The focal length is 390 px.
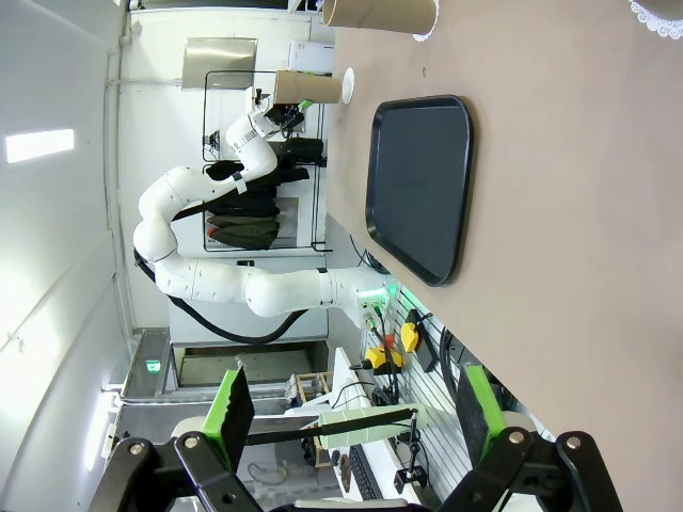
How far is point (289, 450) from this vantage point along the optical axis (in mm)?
3164

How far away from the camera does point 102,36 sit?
2.821 metres

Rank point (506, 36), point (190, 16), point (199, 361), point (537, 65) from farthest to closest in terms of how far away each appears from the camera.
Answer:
point (199, 361)
point (190, 16)
point (506, 36)
point (537, 65)

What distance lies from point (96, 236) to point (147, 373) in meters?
1.856

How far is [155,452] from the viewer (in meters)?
0.093

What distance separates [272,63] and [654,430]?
4.508 m

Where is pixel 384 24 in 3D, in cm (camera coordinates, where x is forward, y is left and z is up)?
(48.8, -6.1, 35.6)

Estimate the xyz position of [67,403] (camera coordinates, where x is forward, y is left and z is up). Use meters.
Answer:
(2.416, 2.217, -1.100)

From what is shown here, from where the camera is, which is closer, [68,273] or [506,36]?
[506,36]

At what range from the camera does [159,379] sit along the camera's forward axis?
422.6 centimetres

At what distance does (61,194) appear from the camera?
2512 millimetres

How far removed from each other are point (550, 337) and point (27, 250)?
2880mm

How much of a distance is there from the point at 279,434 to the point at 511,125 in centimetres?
65.7

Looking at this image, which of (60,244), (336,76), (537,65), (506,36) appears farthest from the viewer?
(60,244)

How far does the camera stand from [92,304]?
3.138 m

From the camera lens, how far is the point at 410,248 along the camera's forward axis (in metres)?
0.620

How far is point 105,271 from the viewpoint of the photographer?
349.6cm

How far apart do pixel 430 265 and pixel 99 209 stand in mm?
3875

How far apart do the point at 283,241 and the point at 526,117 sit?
424.4cm

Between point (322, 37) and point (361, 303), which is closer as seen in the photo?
point (361, 303)

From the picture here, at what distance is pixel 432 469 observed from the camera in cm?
81.4

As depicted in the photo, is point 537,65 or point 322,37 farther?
point 322,37

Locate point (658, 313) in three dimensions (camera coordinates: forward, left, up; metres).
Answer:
(0.214, -0.231, -0.034)
